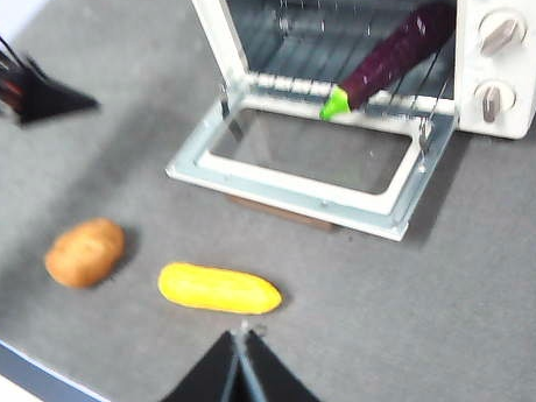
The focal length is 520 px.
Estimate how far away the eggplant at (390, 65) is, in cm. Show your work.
Physical size ~ 3.8 cm
Edge pixels: (374, 48), (401, 76)
Size in the image = sqrt((401 - 374)**2 + (76 - 48)**2) = 39 px
Distance from the camera = focal length * physical size / size in the image = 520 * 3.8 / 39 = 50.7 cm
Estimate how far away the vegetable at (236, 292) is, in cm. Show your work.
Physical size ~ 13.2 cm
Edge pixels: (159, 280), (281, 300)
Size in the image = sqrt((281 - 159)**2 + (300 - 280)**2) = 124 px
Distance from the camera = focal length * physical size / size in the image = 520 * 13.2 / 124 = 55.4 cm
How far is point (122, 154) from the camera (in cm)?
73.5
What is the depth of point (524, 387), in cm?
43.2
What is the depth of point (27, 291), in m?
0.650
